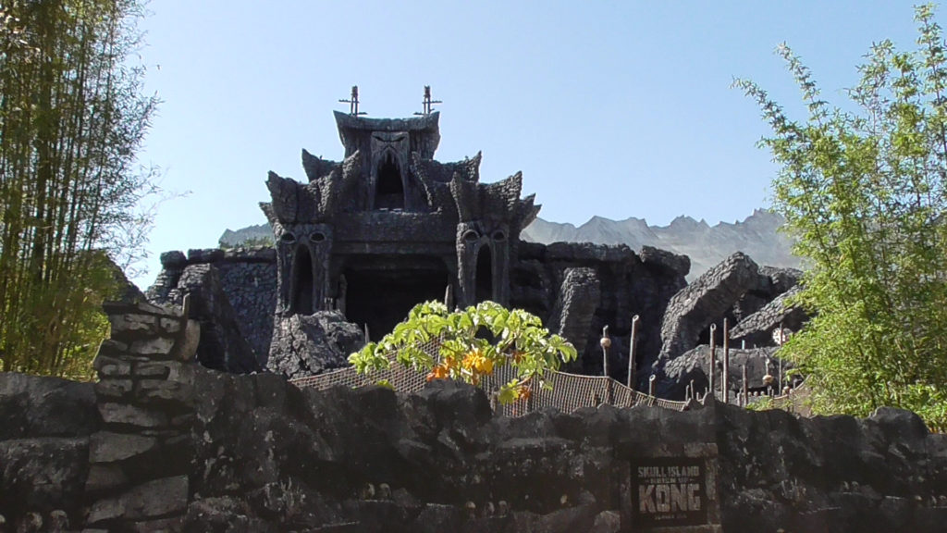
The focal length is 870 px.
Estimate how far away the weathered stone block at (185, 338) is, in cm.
407.8
